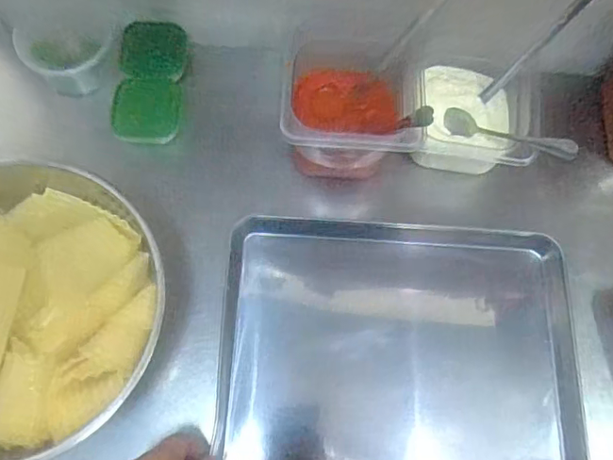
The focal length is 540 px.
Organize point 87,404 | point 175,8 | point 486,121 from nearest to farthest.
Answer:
point 87,404, point 486,121, point 175,8

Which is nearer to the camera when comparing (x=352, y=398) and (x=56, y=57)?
(x=56, y=57)

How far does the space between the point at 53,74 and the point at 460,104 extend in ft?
1.722

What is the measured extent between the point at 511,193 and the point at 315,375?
0.386m

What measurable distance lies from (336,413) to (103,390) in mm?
380

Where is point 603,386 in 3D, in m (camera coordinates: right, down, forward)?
(0.347, 0.182, 0.628)

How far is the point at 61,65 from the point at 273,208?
0.377m

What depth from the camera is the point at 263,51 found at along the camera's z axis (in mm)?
836

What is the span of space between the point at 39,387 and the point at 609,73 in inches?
30.69

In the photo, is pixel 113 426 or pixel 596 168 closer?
pixel 113 426

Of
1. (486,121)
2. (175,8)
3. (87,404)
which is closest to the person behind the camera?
(87,404)

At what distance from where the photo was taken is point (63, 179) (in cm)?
61.3

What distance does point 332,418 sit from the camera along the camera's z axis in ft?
2.649

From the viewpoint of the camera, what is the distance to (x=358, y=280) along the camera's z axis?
2.571ft

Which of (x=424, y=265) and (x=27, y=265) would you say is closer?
(x=27, y=265)

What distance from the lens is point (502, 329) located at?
684 millimetres

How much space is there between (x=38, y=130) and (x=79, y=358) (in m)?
0.423

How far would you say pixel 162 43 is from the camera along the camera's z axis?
69.9 centimetres

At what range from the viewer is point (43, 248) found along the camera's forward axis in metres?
0.602

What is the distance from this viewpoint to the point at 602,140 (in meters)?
0.722

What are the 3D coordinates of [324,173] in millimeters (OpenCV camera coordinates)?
(23, -69, 663)

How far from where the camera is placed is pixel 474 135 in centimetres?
67.0

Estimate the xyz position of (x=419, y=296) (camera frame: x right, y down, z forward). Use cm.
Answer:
(15.9, 9.4, 75.6)
